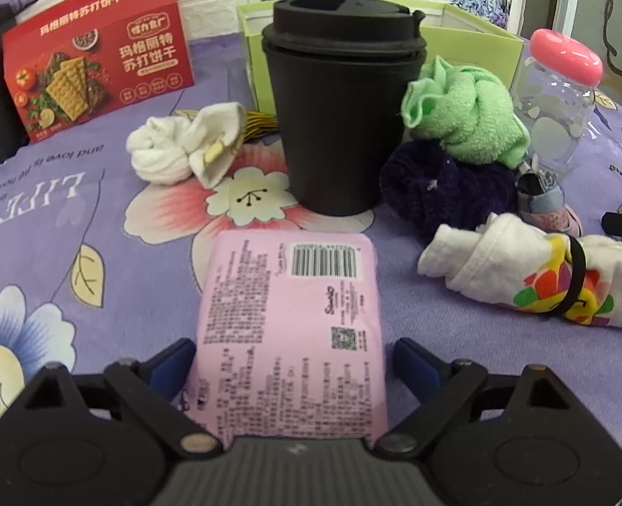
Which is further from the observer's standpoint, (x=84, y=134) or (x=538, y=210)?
(x=84, y=134)

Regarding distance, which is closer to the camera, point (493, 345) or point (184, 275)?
point (493, 345)

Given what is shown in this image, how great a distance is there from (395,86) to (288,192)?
0.344ft

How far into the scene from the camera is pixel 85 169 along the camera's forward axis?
0.251 meters

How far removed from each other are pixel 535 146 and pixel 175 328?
0.943 feet

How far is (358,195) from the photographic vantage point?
0.644 feet

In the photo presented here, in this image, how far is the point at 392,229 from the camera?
0.198 meters

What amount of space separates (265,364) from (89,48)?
1.238 feet

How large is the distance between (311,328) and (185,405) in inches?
2.35

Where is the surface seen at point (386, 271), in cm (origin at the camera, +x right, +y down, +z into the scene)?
(4.0, 1.0, 17.7)

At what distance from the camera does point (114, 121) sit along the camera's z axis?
30.9 cm

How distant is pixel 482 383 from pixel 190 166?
20.7cm

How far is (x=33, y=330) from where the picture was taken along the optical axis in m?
0.146

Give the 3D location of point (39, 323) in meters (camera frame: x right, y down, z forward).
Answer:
(-0.160, 0.040, 0.150)

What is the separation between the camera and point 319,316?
13.5 cm

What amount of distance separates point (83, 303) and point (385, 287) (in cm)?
16.8

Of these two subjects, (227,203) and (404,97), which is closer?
(404,97)

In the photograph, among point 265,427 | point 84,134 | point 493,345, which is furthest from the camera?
point 84,134

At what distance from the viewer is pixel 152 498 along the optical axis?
0.040 meters

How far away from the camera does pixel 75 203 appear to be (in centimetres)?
21.9

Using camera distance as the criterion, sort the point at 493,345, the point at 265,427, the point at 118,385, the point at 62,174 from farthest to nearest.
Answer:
the point at 62,174 → the point at 493,345 → the point at 265,427 → the point at 118,385

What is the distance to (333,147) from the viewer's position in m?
0.168

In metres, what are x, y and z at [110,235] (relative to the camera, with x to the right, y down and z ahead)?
(-0.131, -0.012, 0.195)
